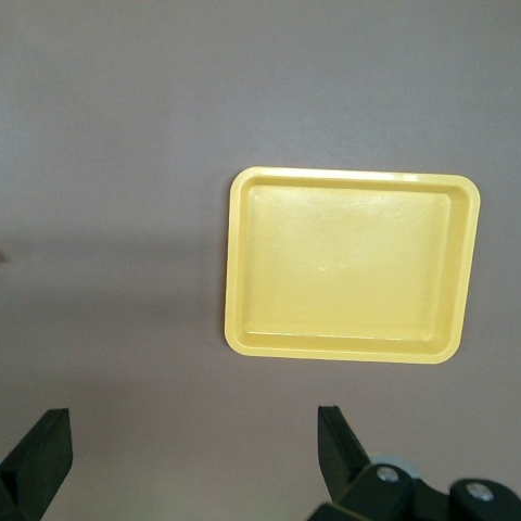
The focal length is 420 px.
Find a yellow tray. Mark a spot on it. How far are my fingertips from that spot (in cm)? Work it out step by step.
Where the fingertips would meet: at (195, 415), depth ≈ 16.4 cm
Yellow tray: at (348, 263), depth ≈ 59.9 cm
Ahead = object depth − fingertip depth = 59.9 − 16.4 = 43.5 cm
Right of the fingertips ≈ 19.0 cm
Down from the fingertips ≈ -5.8 cm
Straight-line distance = √(ahead² + right² + down²) = √(43.5² + 19.0² + (-5.8)²) = 47.8 cm
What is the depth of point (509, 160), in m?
0.57
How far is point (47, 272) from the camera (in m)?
0.61
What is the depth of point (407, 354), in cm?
59.6
